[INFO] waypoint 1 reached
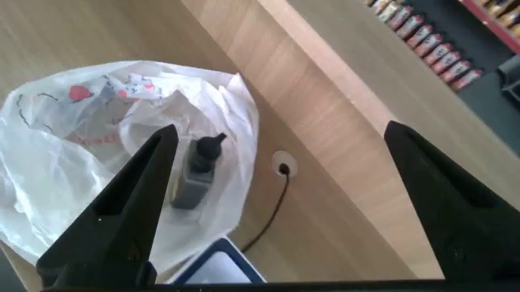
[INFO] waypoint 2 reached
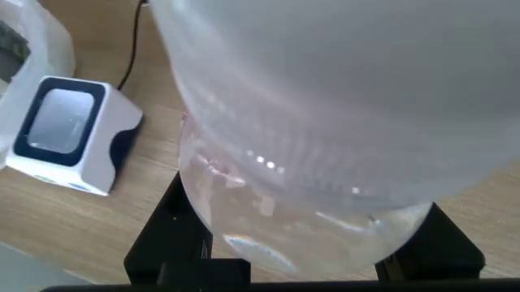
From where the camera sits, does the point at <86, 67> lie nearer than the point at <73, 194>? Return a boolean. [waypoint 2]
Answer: False
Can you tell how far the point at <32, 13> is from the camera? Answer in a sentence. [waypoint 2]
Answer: By my estimate, the point at <32, 13> is 29.9 centimetres from the camera.
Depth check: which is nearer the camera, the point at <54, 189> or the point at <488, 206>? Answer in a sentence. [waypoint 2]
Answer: From the camera's viewpoint, the closer of the point at <54, 189> and the point at <488, 206> is the point at <488, 206>.
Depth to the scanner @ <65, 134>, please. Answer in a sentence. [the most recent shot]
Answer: The distance from the camera to the scanner @ <65, 134> comes out to 27.9 centimetres.
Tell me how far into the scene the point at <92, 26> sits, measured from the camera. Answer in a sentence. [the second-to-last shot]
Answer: The depth at the point at <92, 26> is 47.7 centimetres.
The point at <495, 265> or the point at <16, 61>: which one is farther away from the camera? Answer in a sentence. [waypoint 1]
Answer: Comparing the point at <16, 61> and the point at <495, 265>, the more distant object is the point at <16, 61>.
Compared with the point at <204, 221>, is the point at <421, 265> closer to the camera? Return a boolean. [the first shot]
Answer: False
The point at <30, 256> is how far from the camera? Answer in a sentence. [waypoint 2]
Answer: The distance from the camera to the point at <30, 256> comes out to 29.6 centimetres.
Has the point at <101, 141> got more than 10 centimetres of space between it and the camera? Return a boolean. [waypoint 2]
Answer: True
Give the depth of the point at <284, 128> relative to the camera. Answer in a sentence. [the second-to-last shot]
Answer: By my estimate, the point at <284, 128> is 58.3 centimetres from the camera.
